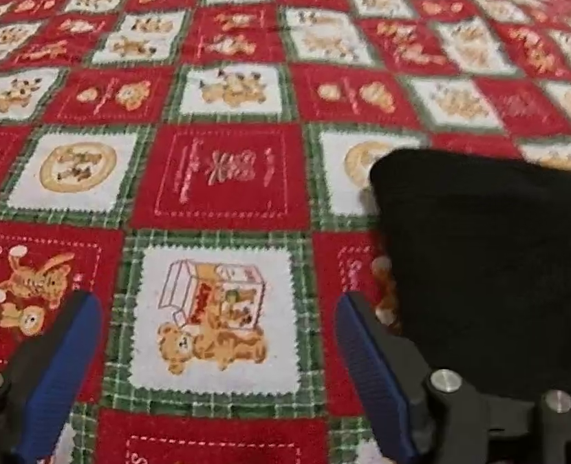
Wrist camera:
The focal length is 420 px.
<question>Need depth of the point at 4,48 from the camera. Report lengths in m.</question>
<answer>0.38</answer>
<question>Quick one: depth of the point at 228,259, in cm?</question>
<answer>21</answer>
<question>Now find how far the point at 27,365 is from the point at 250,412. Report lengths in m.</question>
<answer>0.11</answer>
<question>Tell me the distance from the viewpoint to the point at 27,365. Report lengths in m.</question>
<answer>0.08</answer>
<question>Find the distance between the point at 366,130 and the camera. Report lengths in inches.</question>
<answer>11</answer>
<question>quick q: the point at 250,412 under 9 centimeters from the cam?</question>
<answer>No.</answer>
